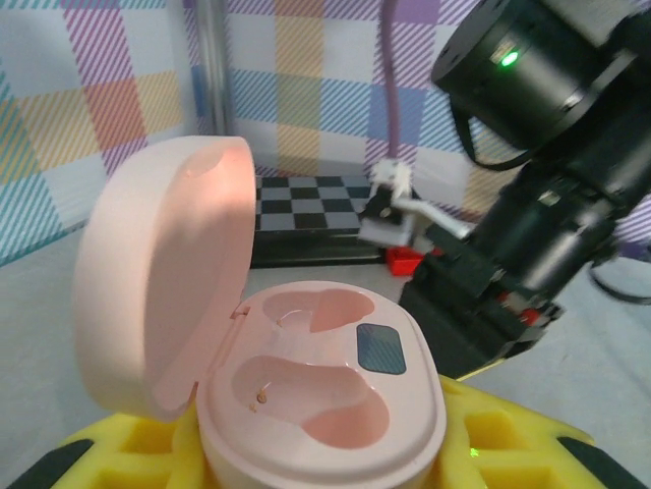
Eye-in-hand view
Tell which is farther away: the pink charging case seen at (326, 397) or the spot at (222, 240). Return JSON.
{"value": "spot at (222, 240)"}
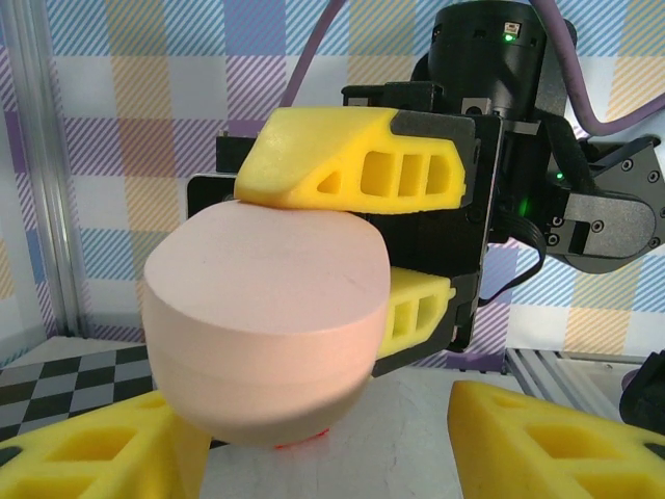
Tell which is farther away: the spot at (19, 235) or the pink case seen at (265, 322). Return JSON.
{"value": "spot at (19, 235)"}
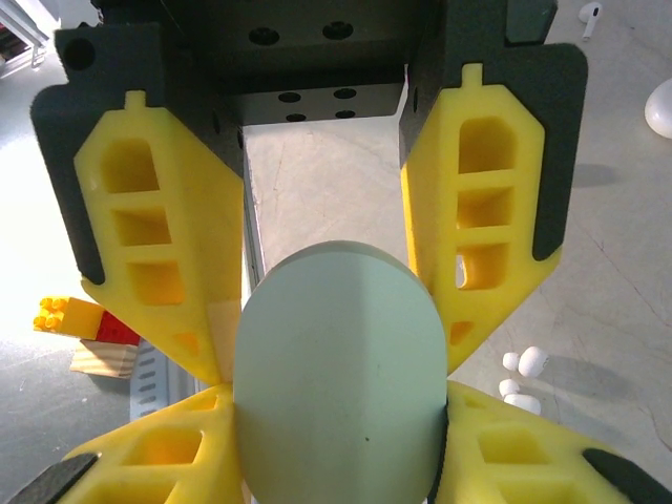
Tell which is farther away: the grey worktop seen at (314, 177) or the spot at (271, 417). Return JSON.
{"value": "grey worktop seen at (314, 177)"}
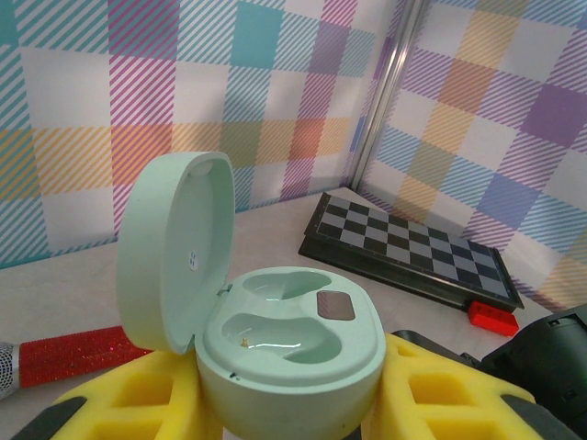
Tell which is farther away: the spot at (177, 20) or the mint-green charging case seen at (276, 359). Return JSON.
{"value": "spot at (177, 20)"}
